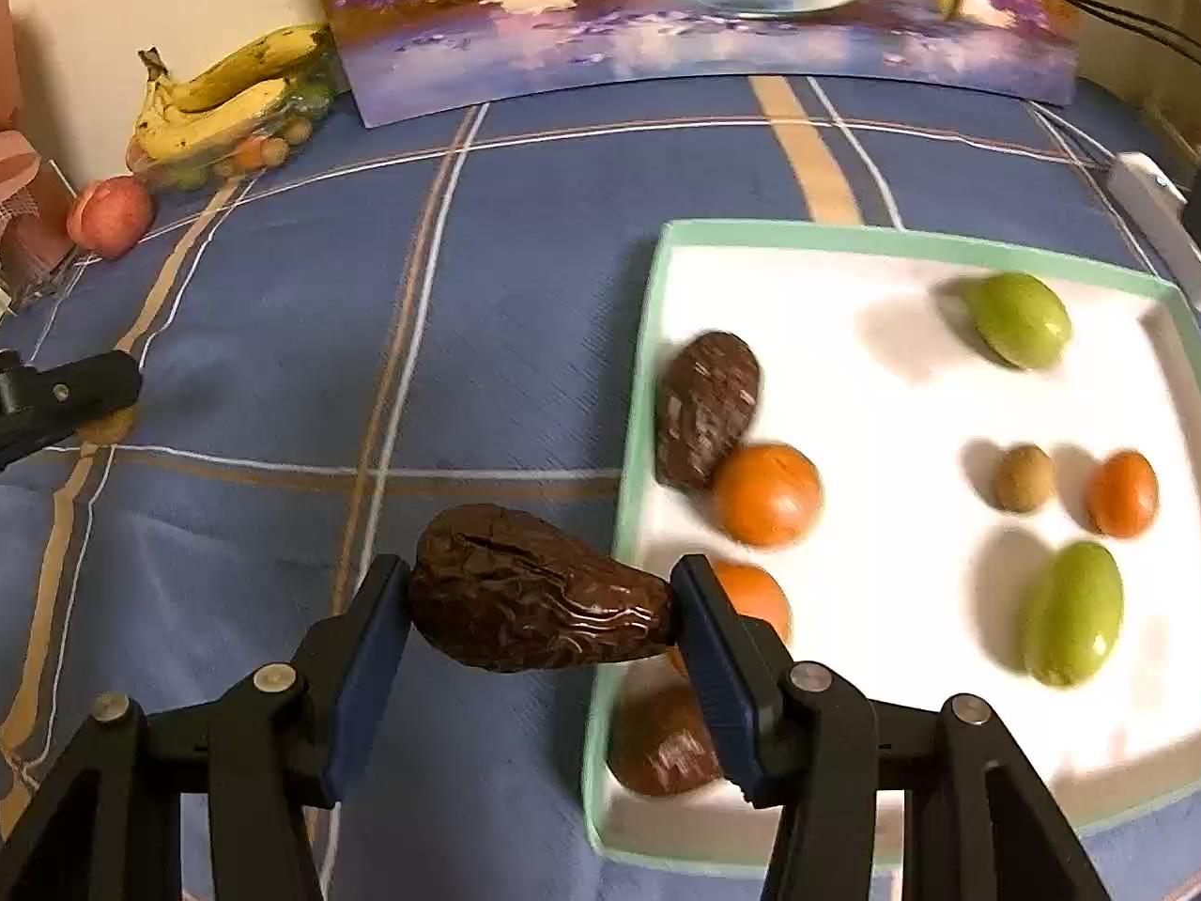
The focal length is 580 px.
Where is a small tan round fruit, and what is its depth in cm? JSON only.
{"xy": [1025, 475], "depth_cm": 14.5}
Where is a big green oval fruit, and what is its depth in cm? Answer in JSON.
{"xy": [1020, 318], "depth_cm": 16.5}
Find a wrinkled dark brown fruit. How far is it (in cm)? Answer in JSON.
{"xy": [503, 589], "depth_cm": 10.1}
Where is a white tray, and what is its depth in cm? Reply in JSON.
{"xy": [905, 585], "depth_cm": 15.9}
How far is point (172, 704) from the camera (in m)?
0.19
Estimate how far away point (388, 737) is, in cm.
17.5
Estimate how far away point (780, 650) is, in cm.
8.1
